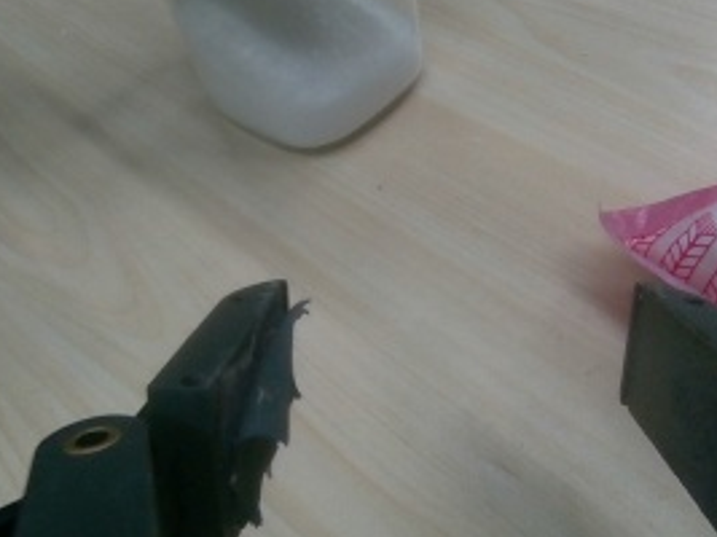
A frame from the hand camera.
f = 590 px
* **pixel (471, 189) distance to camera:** 19 centimeters
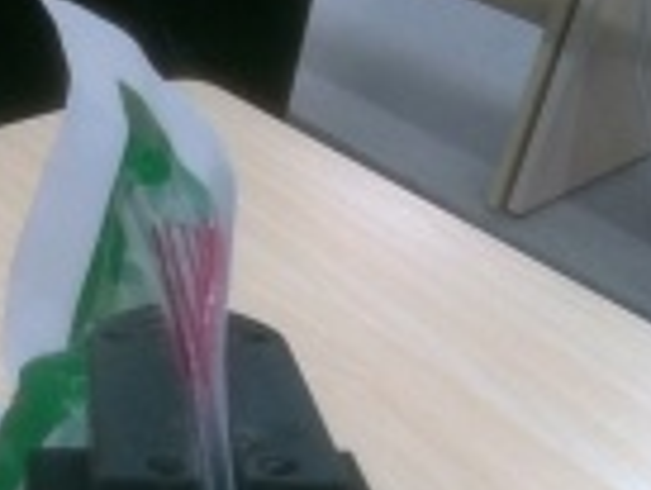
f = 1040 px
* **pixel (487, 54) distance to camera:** 248 centimeters
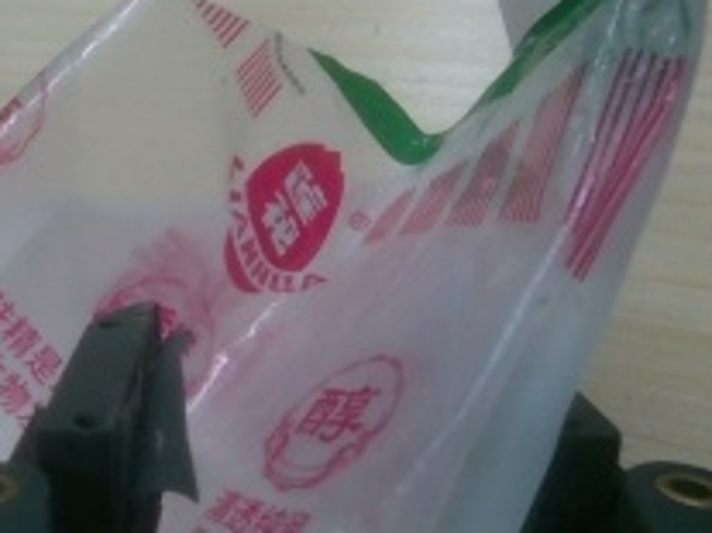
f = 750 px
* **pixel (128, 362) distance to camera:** 8 centimeters
